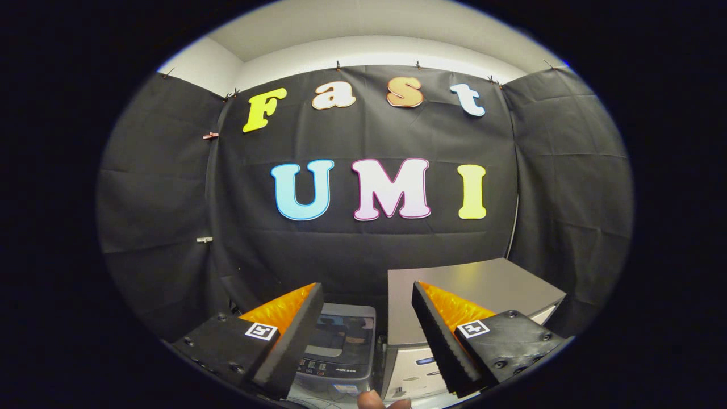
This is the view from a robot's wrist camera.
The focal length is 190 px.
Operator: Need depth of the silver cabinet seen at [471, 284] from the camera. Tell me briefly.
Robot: Approximately 35.2 centimeters.
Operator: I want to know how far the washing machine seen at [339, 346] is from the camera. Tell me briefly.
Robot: Estimated at 38.3 centimeters.
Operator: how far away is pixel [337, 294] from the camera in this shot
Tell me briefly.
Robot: Approximately 87.1 centimeters.
